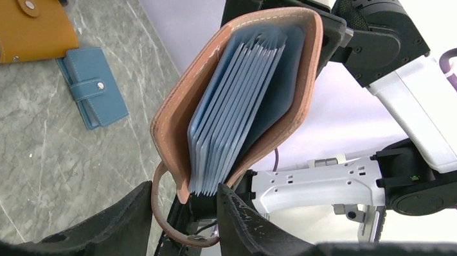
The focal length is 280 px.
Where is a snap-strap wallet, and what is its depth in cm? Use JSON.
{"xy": [87, 74], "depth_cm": 36.1}
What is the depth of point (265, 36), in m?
0.120
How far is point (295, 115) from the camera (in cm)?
9.7
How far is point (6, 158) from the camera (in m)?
0.280
